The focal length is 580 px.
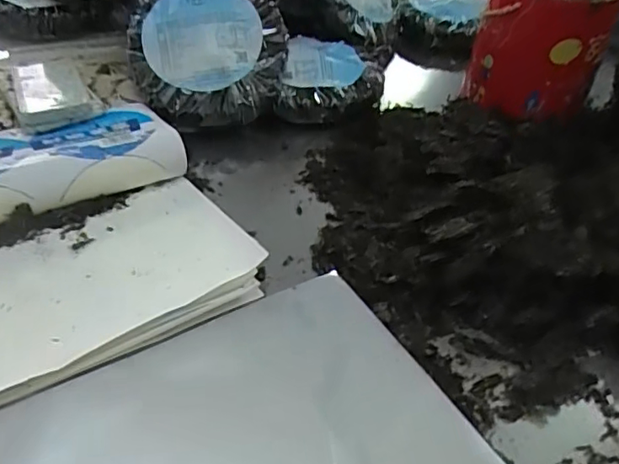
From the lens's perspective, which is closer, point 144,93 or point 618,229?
point 618,229

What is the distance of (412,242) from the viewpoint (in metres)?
0.594

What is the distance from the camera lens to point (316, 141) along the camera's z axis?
0.776 meters

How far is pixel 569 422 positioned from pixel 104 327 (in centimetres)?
38.2

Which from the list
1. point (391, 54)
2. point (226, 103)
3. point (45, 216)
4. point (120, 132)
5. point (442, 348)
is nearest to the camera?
point (442, 348)

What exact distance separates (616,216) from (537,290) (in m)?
0.137

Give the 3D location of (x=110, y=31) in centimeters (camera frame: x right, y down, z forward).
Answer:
(-29.1, -29.4, 82.2)

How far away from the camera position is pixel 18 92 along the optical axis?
0.683 metres

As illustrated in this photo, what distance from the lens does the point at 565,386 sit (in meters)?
0.487

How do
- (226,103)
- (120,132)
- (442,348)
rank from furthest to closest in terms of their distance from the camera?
(226,103) → (120,132) → (442,348)

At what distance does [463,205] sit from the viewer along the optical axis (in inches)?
23.36

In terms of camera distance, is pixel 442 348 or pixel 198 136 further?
pixel 198 136

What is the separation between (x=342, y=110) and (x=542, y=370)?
411 millimetres

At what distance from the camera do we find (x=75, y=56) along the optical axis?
0.782 m

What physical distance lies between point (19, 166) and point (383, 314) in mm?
385

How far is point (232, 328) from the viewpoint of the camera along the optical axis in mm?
521

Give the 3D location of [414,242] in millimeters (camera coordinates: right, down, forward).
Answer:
(105, 10, 593)

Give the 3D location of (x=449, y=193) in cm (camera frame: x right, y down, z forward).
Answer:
(14.7, -4.1, 62.1)

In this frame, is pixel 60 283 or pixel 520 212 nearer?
pixel 60 283

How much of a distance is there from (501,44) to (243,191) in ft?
1.234

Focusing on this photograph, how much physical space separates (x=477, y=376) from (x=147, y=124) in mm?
432

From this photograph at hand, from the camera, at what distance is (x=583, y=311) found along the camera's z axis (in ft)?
1.719

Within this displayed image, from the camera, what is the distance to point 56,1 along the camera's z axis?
0.771 meters
